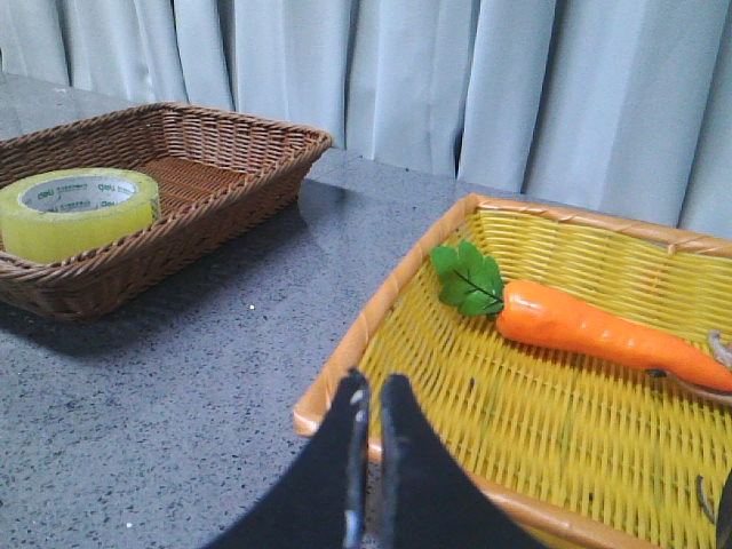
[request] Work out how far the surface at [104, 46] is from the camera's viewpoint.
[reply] ~884 mm.
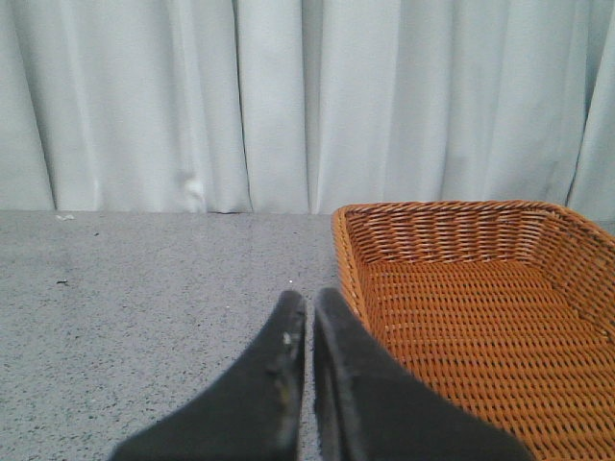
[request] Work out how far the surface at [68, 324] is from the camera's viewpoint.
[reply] ~419 mm.
